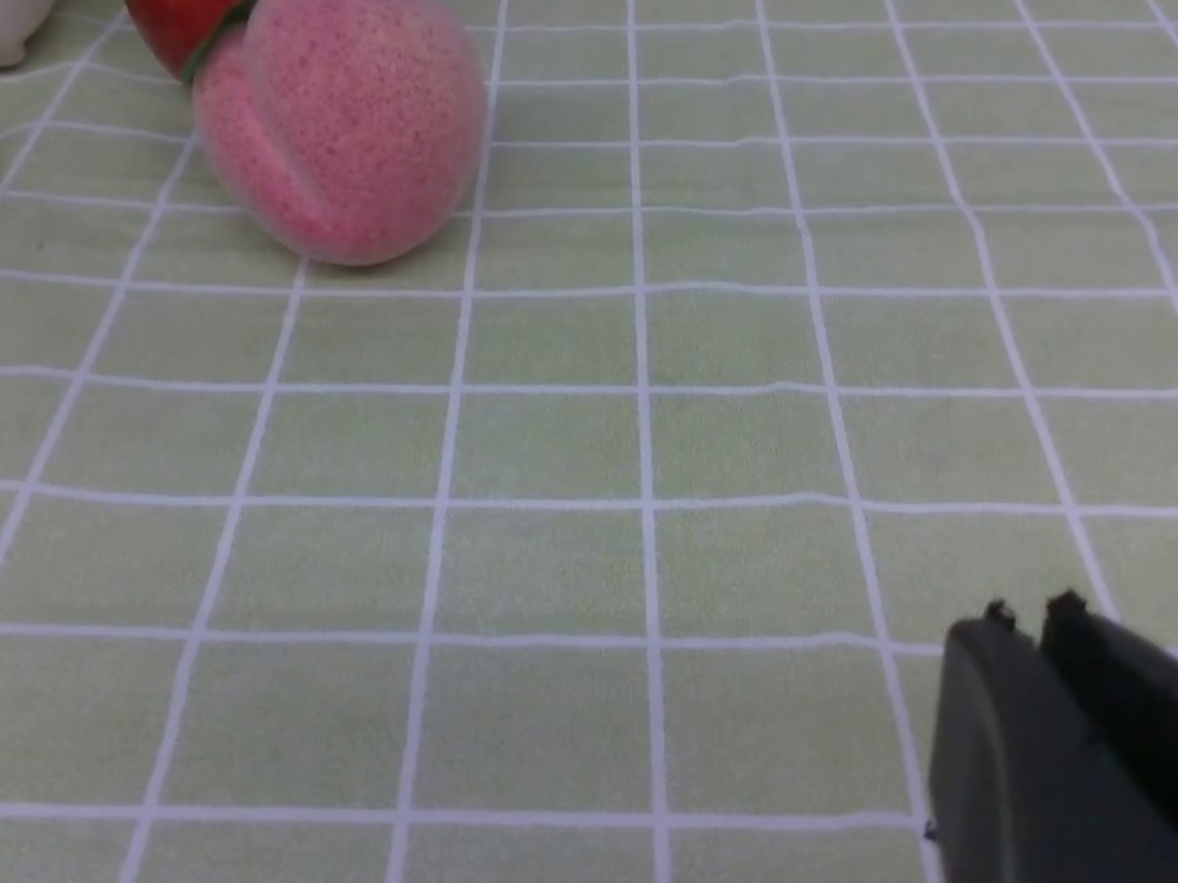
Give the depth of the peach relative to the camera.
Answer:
317 millimeters
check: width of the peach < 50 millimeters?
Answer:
no
